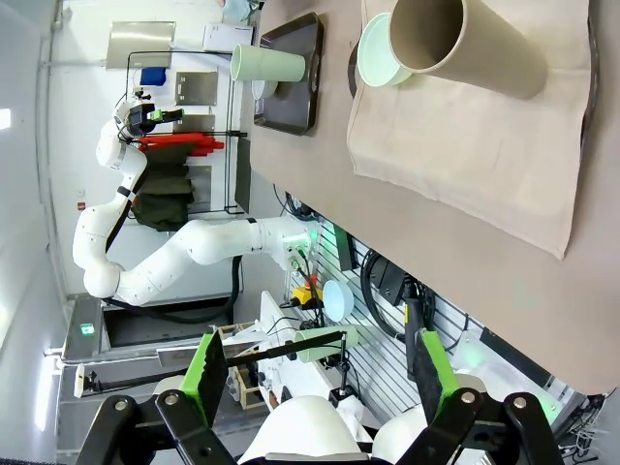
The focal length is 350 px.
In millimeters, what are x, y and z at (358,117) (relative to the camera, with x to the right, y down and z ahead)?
(74, -207, 564)

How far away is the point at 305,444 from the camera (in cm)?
38.3

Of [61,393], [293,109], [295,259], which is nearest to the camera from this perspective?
[293,109]

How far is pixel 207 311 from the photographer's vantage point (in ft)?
17.510

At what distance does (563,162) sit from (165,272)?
98.1cm

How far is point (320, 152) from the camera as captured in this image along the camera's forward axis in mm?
733

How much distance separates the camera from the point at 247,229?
1049 millimetres

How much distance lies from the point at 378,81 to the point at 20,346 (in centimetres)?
372.8

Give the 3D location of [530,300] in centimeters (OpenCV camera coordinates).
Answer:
(23.7, 6.6, 33.4)

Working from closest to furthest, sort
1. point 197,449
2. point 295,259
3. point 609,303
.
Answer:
point 197,449
point 609,303
point 295,259

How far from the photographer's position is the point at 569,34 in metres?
0.234

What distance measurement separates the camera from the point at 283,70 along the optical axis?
2.368ft

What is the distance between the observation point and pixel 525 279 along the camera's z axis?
33.9cm

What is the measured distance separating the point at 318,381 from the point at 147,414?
1.020m

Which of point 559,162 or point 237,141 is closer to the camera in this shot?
point 559,162

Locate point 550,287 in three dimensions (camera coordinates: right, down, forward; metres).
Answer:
(0.247, 0.049, 0.310)

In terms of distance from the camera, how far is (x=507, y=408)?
8.3cm

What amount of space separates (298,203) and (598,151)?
3.069 ft

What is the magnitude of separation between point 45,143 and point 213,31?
239.4 centimetres

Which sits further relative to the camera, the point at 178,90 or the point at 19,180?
the point at 178,90

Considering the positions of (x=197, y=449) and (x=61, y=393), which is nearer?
(x=197, y=449)

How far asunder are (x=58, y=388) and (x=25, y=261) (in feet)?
4.675

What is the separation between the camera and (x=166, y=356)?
115.8 cm
